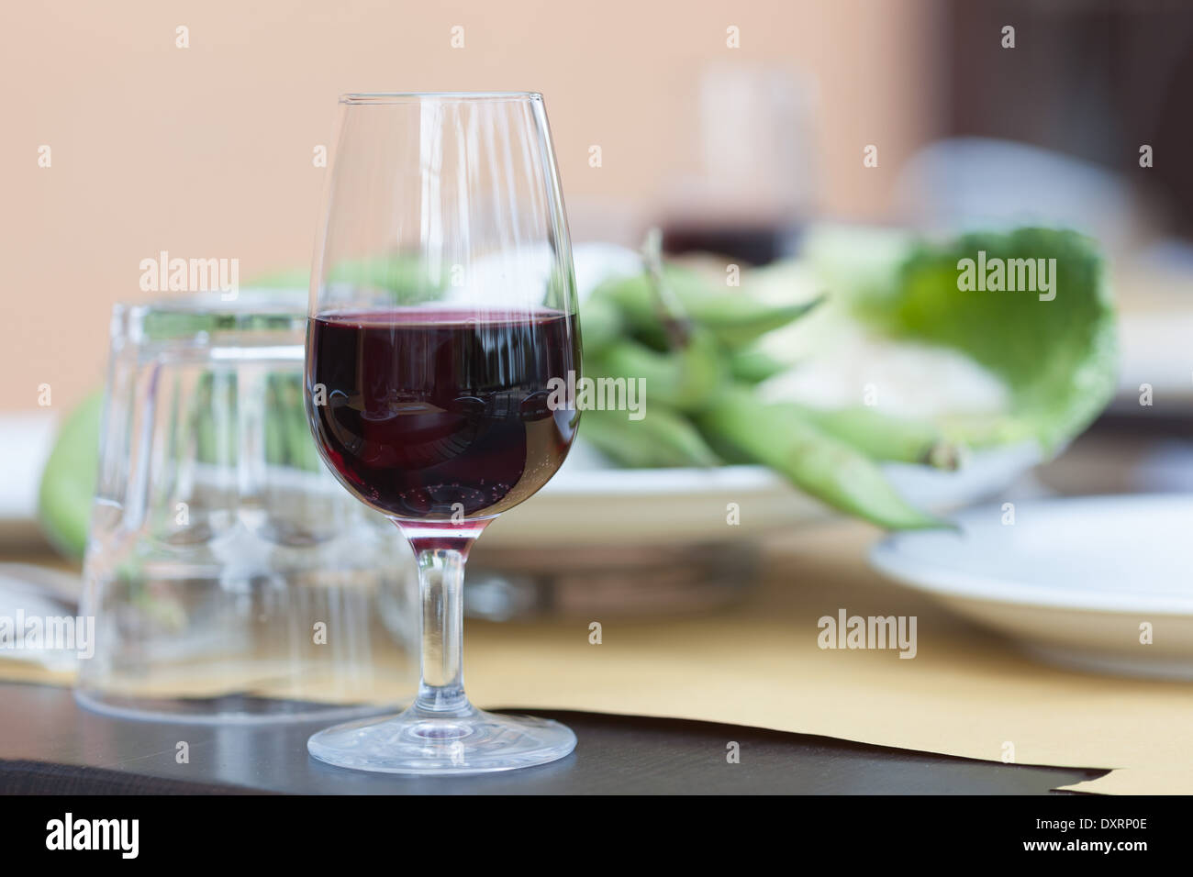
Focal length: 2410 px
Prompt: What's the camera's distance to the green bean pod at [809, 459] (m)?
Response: 0.714 m.

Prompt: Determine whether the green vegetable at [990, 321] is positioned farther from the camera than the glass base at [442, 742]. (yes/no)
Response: Yes.

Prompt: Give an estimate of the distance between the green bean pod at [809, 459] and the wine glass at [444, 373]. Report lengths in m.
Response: 0.163 m.

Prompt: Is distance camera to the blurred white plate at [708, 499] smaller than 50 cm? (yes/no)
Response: No.

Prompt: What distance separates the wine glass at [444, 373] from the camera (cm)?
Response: 58.6 cm.

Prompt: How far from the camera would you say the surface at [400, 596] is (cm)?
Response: 68.7 cm.

